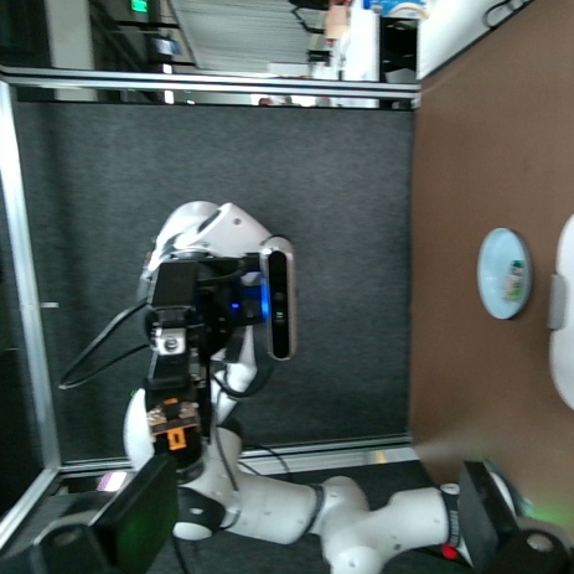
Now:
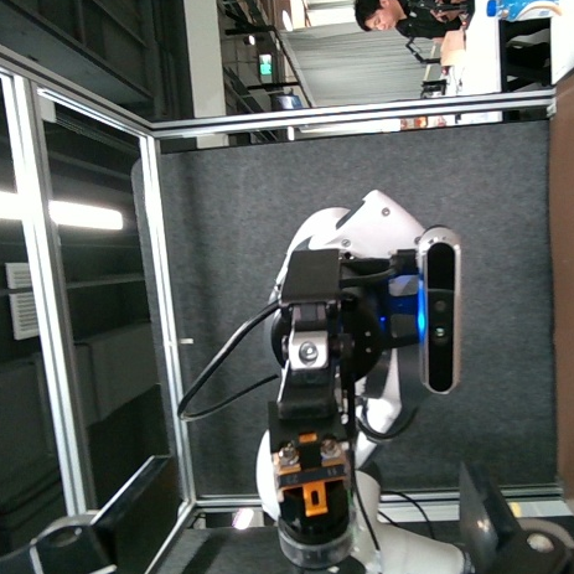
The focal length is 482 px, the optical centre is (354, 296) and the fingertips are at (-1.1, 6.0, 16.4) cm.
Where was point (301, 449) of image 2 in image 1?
[166, 409]
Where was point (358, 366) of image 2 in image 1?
[213, 345]
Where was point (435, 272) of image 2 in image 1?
[273, 273]
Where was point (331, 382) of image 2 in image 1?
[188, 362]
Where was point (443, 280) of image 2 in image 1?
[278, 280]
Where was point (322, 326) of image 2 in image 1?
[181, 324]
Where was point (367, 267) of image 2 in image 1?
[223, 264]
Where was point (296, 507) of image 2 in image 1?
[164, 445]
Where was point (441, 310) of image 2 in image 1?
[280, 299]
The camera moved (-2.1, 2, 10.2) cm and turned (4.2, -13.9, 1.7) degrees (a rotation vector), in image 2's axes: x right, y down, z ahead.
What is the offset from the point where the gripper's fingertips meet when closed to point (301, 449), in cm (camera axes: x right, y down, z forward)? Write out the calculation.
Match in image 1: (166, 409)
Lens distortion: small
Corrected for the turn = (166, 409) rotated by (-4.2, 13.9, -1.7) degrees = (293, 443)
Shift in x = 293 - 301 = -8 px, too small to triangulate
Estimated depth ≈ 21.5 cm
Right of the camera = (x - centre x) * depth / focal length = (301 - 354) * 21.5 / 482 = -2.4 cm
Down from the camera = (y - centre y) * depth / focal length = (449 - 296) * 21.5 / 482 = 6.8 cm
From the fingertips = (right, down, depth) - fingertips = (-2.4, 6.8, 21.5) - (-1.1, 6.0, 16.4) = (-1.3, 0.8, 5.1) cm
Would closing now pinch that exact spot? no
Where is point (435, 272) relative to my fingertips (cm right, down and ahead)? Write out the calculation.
Match in image 1: (273, 273)
Lens distortion: small
Corrected for the turn = (273, 273) rotated by (-4.2, 13.9, -1.7) degrees = (391, 309)
Shift in x = 391 - 435 = -44 px
Pixels from centre = 391 - 354 = 37 px
Depth = (focal length * move right - pixels from centre * move ahead) / shift = (482 * (-2.1) - 37 * 10.2) / (-44) = (-1012.2 - 377.4) / (-44) = -1389.6 / (-44) = 31.6 cm
Right of the camera = (x - centre x) * depth / focal length = (435 - 354) * 31.6 / 482 = 5.3 cm
Down from the camera = (y - centre y) * depth / focal length = (272 - 296) * 31.6 / 482 = -1.6 cm
From the fingertips = (right, down, depth) - fingertips = (5.3, -1.6, 31.6) - (-1.1, 6.0, 16.4) = (6.4, -7.6, 15.2) cm
Would closing now pinch that exact spot? no
